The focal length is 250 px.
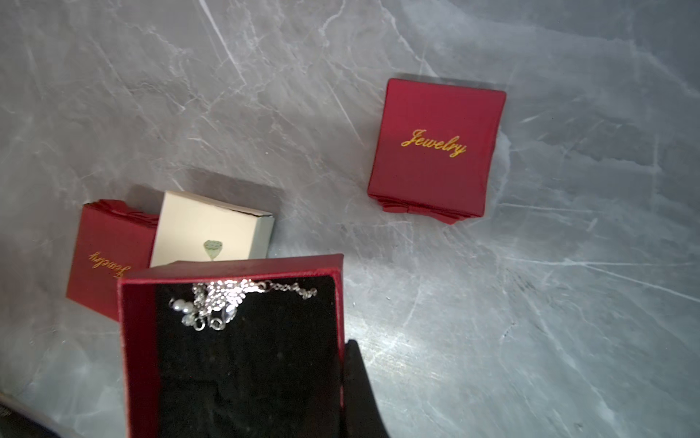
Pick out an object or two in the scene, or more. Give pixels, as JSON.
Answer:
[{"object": "silver pearl-and-chain necklace", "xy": [216, 303]}]

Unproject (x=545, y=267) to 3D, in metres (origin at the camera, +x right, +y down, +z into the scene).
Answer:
(0.155, 0.038, 0.187)

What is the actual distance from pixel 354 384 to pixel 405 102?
17.6 cm

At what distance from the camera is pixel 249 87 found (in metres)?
0.231

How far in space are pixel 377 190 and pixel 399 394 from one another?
160 mm

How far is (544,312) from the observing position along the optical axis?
0.187 meters

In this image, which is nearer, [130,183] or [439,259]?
[439,259]

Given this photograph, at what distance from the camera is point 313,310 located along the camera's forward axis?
97 mm

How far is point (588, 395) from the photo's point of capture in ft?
0.595

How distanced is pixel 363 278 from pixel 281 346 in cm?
12.2

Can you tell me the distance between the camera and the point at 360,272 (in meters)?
0.212

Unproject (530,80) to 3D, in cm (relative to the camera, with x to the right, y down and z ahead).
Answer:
(14.6, -9.6, 18.9)

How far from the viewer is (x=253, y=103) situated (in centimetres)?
23.1

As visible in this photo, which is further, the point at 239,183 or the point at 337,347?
the point at 239,183

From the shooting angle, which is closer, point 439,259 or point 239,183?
point 439,259

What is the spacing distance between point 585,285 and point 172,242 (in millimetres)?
323

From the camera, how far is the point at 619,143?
178 mm

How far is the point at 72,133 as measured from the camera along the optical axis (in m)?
0.270
